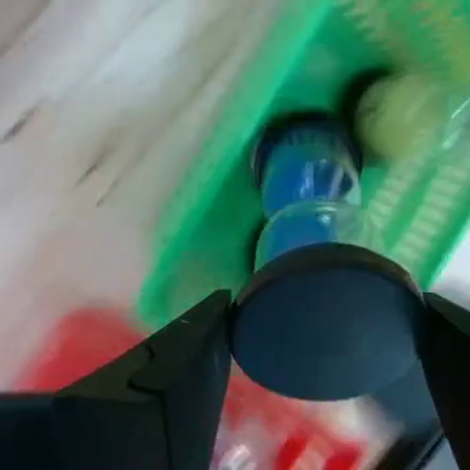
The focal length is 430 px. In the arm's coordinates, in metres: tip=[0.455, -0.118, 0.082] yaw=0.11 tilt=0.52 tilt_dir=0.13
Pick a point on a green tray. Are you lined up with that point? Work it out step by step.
Green tray: pixel (439, 38)
Where the gripper would land: (325, 309)
Offset right in the image ≈ 0.087 m
Offset up in the image ≈ 0.072 m
Image right, in the arm's axes = (cos(yaw), sin(yaw)) = (cos(0.11), sin(0.11)) = (0.994, 0.110)
Image up, in the arm's axes = (-sin(yaw), cos(yaw)) = (-0.110, 0.994)
Move = offset right × image right + offset up × image up = 0.087 × (0.994, 0.110) + 0.072 × (-0.110, 0.994) = (0.079, 0.081) m
Target = tip + move = (0.455, -0.118) + (0.079, 0.081) = (0.534, -0.037) m
Length of the move = √(0.079² + 0.081²) = 0.113 m
Lined up (within 0.02 m)? 0.113 ≥ 0.02, so no
